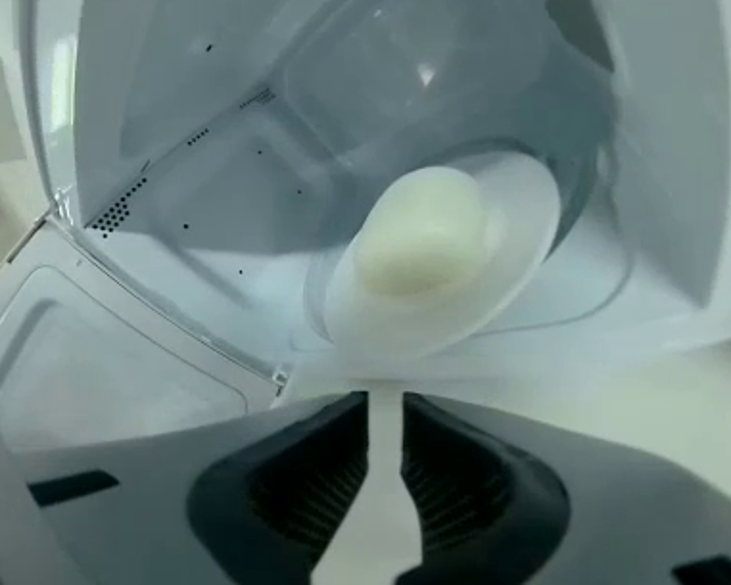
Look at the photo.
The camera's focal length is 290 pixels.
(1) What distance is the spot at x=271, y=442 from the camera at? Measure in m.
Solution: 0.071 meters
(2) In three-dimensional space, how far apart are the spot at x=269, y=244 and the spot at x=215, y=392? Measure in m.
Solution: 0.142 meters
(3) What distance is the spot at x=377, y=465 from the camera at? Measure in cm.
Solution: 18.2 centimeters
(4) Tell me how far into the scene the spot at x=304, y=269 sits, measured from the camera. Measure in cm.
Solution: 30.0 centimeters
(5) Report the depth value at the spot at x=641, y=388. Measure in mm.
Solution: 100 millimeters
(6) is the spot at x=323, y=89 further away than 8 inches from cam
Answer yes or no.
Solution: yes
